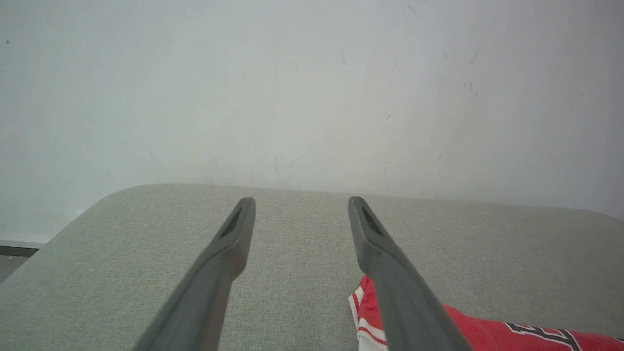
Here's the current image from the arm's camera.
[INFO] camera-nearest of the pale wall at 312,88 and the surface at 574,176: pale wall at 312,88
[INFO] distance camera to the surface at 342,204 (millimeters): 407
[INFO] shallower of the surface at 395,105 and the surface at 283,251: surface at 283,251
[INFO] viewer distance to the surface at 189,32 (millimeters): 439
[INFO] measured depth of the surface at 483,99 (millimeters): 520
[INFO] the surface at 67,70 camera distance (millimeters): 457
